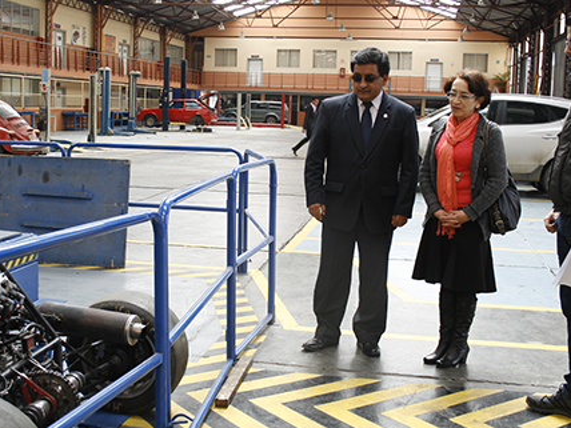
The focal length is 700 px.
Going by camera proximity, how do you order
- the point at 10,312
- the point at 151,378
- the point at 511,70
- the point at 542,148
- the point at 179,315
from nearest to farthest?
the point at 10,312 < the point at 151,378 < the point at 179,315 < the point at 542,148 < the point at 511,70

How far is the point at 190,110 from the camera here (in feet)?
121

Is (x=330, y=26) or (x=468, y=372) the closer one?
(x=468, y=372)

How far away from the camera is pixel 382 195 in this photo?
4.31 m

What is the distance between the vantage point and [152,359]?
2.64 meters

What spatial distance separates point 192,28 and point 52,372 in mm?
51406

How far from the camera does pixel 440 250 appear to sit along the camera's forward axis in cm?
431

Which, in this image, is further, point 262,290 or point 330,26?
point 330,26

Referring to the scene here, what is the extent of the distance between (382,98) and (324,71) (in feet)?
157

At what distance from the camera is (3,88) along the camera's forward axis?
29365mm

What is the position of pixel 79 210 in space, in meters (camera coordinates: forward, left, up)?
(6.67, 2.01, 0.04)

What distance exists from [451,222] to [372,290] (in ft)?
2.16

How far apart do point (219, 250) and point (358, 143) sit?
3.79 meters

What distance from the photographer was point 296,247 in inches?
316

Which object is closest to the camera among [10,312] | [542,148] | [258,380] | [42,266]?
[10,312]

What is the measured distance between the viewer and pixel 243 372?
13.3ft

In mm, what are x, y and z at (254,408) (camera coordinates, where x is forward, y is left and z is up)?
(3665, 166, -1021)

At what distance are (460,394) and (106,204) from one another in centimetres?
394

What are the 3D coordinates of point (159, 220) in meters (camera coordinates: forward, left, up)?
(2.67, 0.49, -0.03)

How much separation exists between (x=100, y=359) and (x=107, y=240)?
369cm

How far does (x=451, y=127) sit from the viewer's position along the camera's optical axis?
4271 millimetres

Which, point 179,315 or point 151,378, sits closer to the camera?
point 151,378

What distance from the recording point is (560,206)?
3658 mm
